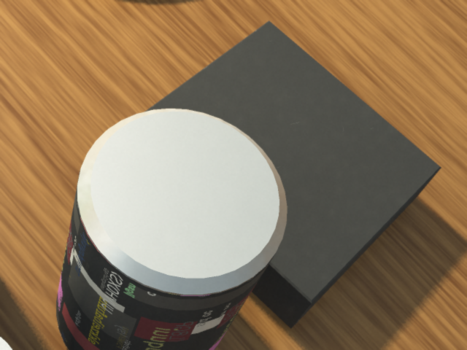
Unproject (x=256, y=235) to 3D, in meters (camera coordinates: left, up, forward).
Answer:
(-0.008, -0.021, 0.301)

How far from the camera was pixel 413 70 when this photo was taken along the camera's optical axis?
0.511 meters

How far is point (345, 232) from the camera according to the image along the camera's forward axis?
40.4 cm

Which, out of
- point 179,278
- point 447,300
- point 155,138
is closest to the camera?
point 179,278

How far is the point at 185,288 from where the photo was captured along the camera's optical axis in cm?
28.7

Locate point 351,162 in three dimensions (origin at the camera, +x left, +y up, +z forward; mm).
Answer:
(-57, 6, 426)

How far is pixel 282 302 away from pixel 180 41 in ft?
0.533

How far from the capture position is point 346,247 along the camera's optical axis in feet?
1.312

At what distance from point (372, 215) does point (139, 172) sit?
14.8 cm

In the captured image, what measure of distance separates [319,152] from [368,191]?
29 millimetres

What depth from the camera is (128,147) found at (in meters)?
0.307

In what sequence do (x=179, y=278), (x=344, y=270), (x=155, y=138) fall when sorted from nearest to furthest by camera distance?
(x=179, y=278) < (x=155, y=138) < (x=344, y=270)

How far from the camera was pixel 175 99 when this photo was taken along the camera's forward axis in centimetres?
42.0

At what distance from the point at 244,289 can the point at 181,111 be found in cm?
6.9

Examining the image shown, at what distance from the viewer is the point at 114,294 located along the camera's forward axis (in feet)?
0.990

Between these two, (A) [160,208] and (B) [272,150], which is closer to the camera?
(A) [160,208]

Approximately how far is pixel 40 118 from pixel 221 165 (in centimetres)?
15.4

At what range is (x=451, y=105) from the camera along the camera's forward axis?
0.504m

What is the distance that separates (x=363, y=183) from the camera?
0.421m

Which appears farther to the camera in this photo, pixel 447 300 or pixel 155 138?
pixel 447 300

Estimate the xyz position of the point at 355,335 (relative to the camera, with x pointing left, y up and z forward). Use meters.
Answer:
(-0.057, -0.075, 0.414)

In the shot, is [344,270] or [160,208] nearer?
[160,208]

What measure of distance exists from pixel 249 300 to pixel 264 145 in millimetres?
73
